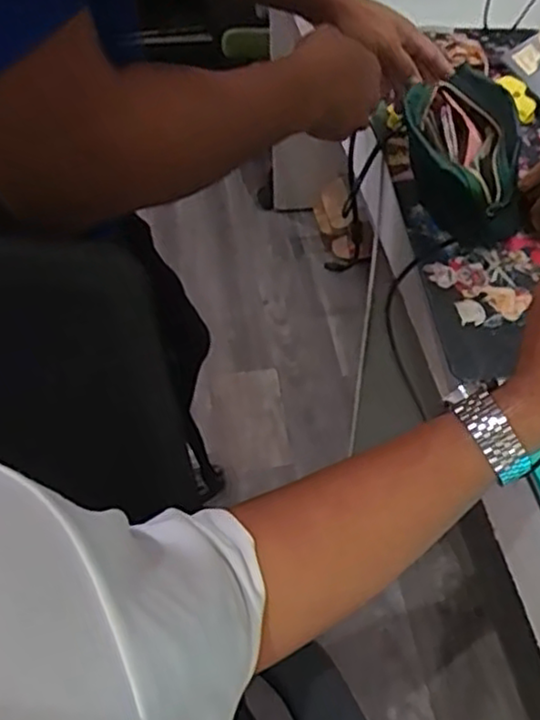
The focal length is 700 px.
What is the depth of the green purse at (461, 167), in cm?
72.2
